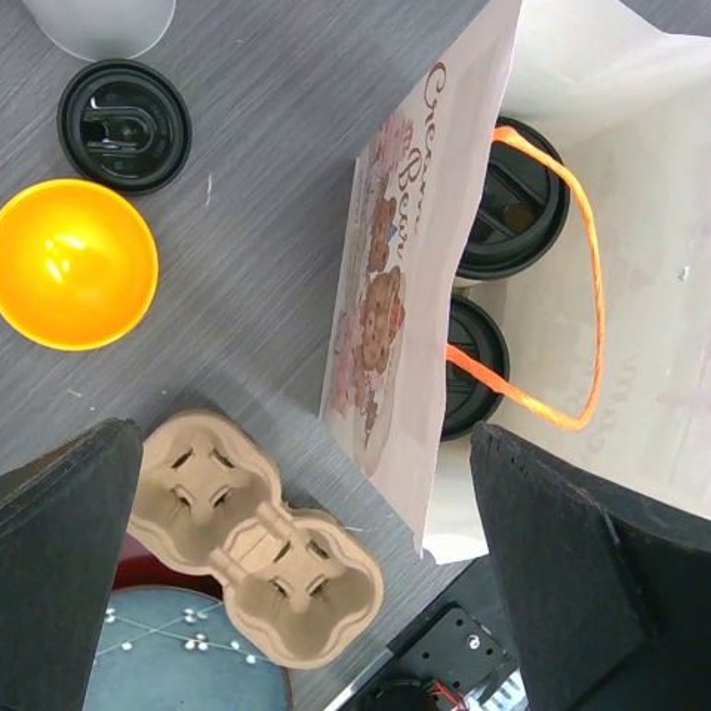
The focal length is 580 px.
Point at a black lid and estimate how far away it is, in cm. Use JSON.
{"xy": [123, 114], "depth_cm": 38.6}
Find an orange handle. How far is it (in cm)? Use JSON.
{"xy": [504, 134], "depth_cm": 19.6}
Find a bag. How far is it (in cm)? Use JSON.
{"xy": [665, 125], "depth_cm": 27.1}
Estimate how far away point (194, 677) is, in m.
0.463
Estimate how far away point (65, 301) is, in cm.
40.6
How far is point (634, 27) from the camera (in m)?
0.205
